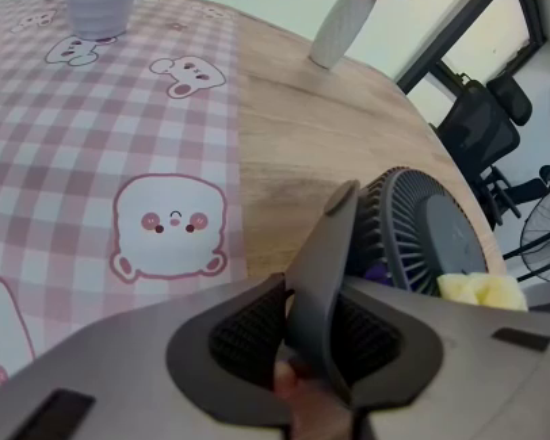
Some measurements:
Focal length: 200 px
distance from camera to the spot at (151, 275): 12 centimeters.
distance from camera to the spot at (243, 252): 15 centimeters.
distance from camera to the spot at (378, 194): 12 centimeters.
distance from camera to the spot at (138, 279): 12 centimeters.
